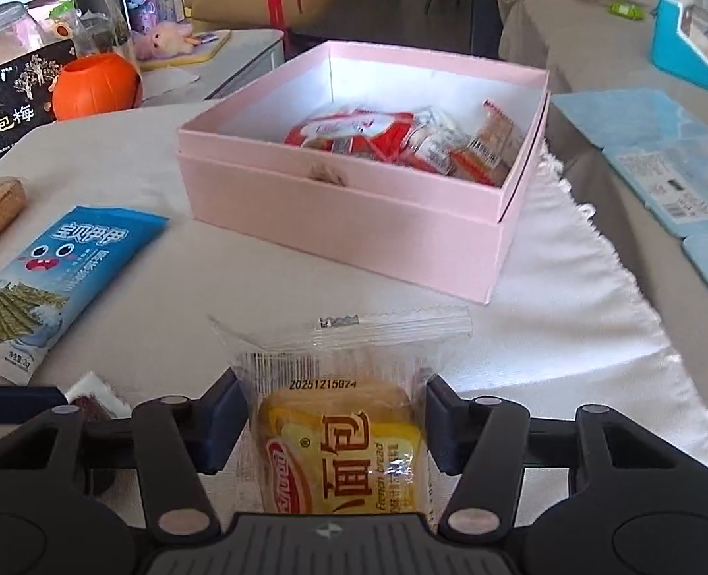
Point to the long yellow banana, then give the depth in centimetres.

not in the image

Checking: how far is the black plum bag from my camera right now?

roughly 64.6 cm

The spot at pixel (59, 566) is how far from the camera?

roughly 4.2 cm

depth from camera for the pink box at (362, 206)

roughly 24.4 cm

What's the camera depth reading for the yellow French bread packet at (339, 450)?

roughly 10.3 cm

